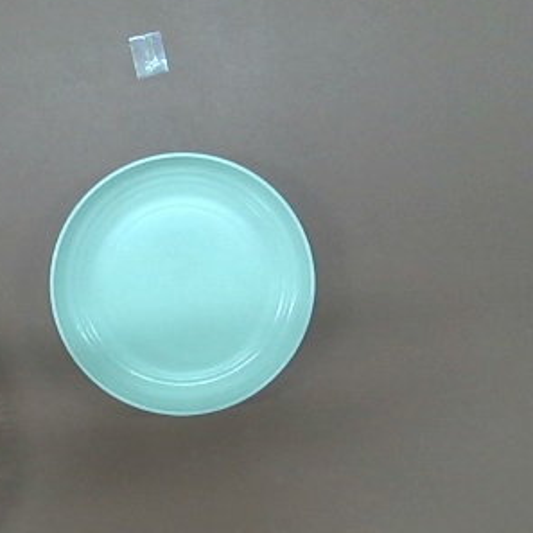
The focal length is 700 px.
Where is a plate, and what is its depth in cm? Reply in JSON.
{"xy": [185, 280], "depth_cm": 53.5}
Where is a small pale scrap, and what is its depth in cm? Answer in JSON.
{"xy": [148, 54], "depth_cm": 50.8}
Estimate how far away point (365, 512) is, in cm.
57.2
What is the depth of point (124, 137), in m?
0.519
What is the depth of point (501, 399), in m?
0.554
